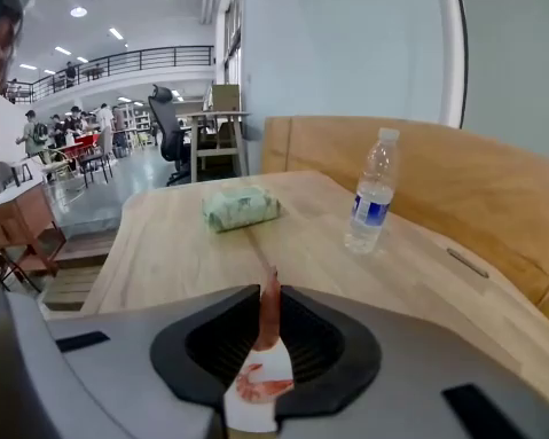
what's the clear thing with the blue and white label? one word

bottle

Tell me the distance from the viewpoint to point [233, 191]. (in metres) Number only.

0.395

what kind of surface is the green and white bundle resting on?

a light wooden table

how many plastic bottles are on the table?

just one

